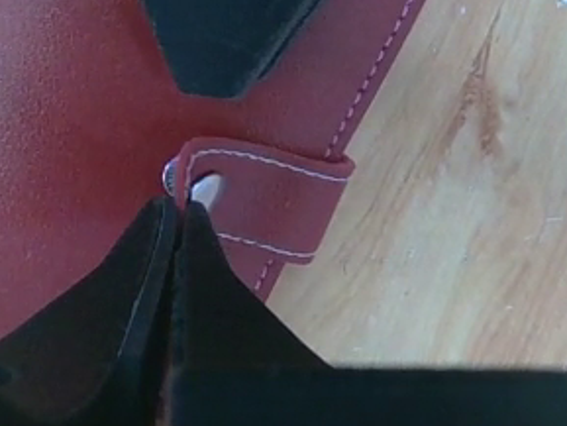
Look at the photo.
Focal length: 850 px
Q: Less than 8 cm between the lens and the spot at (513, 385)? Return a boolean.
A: true
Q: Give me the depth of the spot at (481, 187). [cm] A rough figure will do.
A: about 18 cm
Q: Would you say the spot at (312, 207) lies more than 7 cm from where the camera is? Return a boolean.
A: true
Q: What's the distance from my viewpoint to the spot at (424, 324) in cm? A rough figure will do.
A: about 19 cm
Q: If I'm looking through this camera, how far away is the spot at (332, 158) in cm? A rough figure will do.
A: about 16 cm
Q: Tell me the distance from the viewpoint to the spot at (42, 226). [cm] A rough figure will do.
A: about 15 cm
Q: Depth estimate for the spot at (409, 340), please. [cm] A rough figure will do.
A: about 19 cm
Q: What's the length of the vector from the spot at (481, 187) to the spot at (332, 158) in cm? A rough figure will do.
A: about 4 cm
